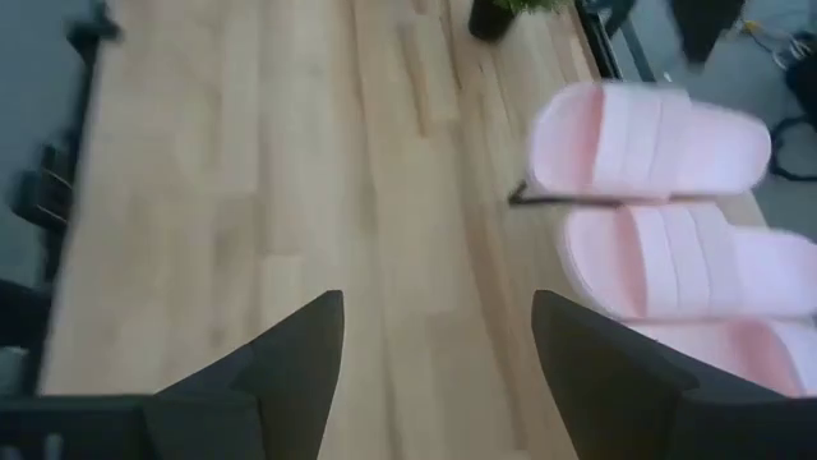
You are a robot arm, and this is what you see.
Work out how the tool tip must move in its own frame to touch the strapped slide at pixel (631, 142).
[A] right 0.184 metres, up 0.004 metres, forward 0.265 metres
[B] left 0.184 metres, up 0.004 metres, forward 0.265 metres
A

